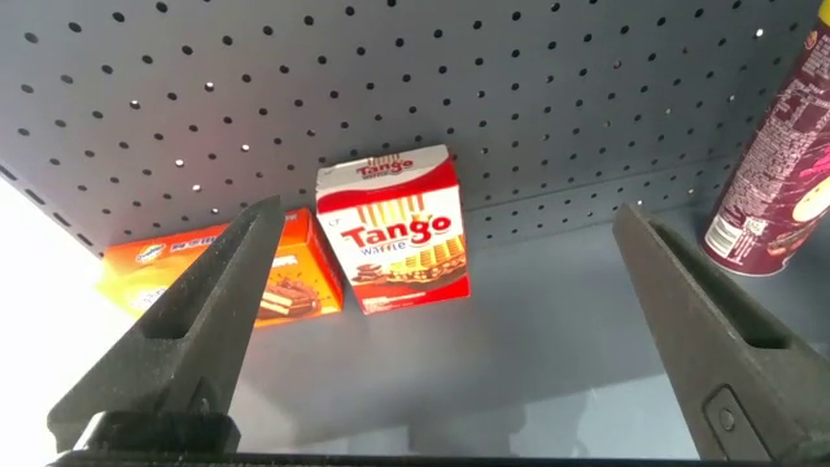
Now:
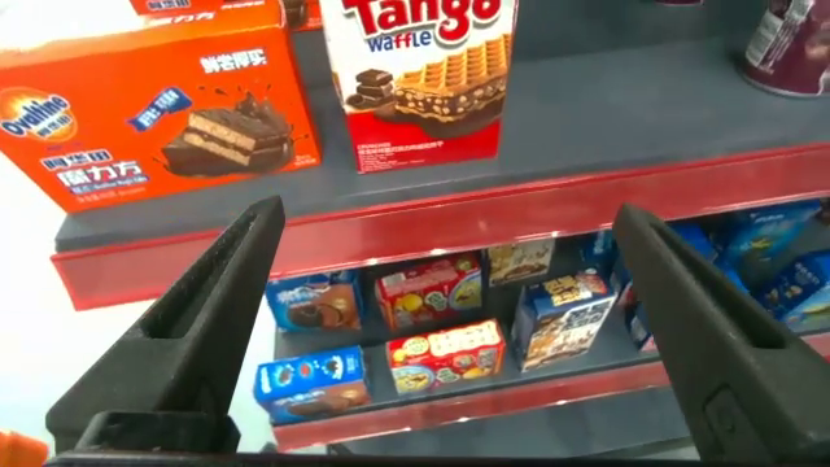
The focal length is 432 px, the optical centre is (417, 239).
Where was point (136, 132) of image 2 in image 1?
out of view
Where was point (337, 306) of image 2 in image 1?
out of view
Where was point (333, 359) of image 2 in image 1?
out of view
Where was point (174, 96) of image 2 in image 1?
out of view
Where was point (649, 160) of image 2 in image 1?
out of view
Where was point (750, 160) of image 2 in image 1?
out of view
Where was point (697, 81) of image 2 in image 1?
hidden
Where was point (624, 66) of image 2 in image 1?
hidden
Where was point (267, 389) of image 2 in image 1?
out of view
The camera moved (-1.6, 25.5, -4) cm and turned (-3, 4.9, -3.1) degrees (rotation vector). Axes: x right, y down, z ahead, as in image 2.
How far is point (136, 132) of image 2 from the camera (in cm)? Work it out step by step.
Same point in image 1: out of view, so can't triangulate
Estimated depth ≈ 24.9 cm
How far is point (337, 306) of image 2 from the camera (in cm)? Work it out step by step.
Same point in image 1: out of view, so can't triangulate
Estimated depth ≈ 59.7 cm
